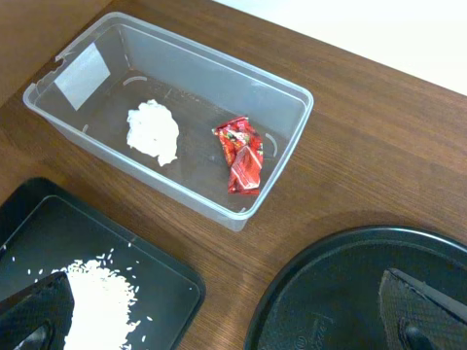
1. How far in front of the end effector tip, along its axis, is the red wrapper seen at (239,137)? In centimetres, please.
33.6 centimetres.
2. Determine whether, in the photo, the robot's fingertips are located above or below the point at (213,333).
Above.
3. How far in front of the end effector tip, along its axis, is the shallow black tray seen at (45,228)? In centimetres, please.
25.9 centimetres.
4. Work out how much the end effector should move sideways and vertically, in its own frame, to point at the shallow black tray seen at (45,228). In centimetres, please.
Left by 23.5 centimetres; down by 16.6 centimetres.
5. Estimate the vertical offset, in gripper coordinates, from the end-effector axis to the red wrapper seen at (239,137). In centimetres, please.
Down by 7.0 centimetres.
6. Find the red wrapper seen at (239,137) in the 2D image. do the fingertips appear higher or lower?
Lower.
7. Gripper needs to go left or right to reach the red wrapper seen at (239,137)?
Right.
